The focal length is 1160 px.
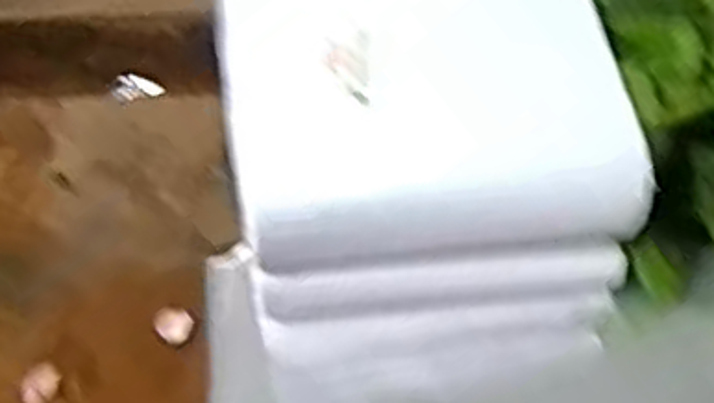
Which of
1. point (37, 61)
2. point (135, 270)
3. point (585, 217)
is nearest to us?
point (585, 217)

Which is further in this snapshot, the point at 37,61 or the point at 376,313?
the point at 37,61

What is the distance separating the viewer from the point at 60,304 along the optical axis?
163.2 cm

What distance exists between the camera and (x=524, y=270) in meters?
0.664

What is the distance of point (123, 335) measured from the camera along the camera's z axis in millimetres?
1586

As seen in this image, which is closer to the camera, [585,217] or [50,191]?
[585,217]

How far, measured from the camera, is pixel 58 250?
165.3 cm

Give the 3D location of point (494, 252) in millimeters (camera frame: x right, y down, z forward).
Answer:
(77, 28, 650)

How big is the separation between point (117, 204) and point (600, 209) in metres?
1.137

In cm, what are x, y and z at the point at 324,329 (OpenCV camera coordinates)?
(-1.9, 7.6, 69.7)

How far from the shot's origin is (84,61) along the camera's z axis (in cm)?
187.6

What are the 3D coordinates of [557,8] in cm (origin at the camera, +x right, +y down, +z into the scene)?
(11.7, -11.2, 66.5)

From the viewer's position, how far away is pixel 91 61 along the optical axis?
186.8 cm

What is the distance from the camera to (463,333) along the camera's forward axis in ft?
2.346

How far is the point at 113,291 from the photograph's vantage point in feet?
5.266

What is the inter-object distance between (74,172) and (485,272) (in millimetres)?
1160

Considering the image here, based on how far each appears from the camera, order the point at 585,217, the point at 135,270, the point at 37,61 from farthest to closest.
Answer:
the point at 37,61, the point at 135,270, the point at 585,217

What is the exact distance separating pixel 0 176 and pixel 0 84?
0.800 ft

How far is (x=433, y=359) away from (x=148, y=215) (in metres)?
0.957

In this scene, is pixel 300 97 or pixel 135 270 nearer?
pixel 300 97

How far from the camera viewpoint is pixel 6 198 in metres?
1.693

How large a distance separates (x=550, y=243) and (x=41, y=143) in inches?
47.29

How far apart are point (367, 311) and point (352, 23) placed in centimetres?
16.9
